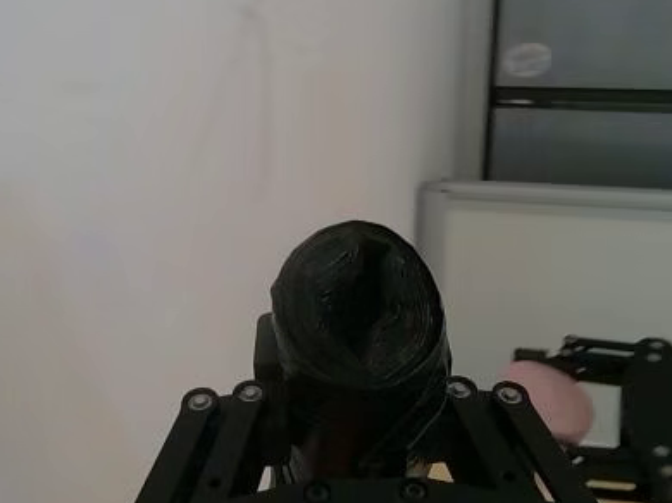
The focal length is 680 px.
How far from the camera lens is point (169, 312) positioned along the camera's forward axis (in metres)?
0.323

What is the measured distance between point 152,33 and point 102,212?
74 mm

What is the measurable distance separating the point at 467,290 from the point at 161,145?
2.079 ft

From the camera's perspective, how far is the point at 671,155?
1.159 metres

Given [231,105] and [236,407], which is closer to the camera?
[236,407]

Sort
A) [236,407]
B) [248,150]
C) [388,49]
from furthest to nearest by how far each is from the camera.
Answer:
[388,49] → [248,150] → [236,407]

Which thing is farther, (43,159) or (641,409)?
(641,409)

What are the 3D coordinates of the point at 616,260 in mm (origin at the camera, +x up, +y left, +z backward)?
(-12, -344, -833)

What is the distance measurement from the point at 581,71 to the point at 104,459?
42.37 inches

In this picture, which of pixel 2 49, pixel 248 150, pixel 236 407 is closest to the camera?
pixel 236 407

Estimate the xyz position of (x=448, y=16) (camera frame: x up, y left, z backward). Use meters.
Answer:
(0.326, -0.156, -0.947)

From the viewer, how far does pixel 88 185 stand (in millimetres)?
250

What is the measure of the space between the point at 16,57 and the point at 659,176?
3.828 feet

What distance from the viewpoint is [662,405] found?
296 millimetres

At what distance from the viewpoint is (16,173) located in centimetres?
21.6

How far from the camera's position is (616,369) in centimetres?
33.3

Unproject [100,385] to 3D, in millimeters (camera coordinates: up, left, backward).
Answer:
(-55, 98, -279)

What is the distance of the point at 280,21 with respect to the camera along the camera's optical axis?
38.9cm

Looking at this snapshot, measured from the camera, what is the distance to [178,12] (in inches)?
11.24

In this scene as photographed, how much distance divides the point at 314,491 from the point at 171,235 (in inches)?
8.47

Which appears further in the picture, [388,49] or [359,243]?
[388,49]

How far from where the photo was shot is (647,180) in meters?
1.175

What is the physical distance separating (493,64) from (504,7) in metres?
0.093
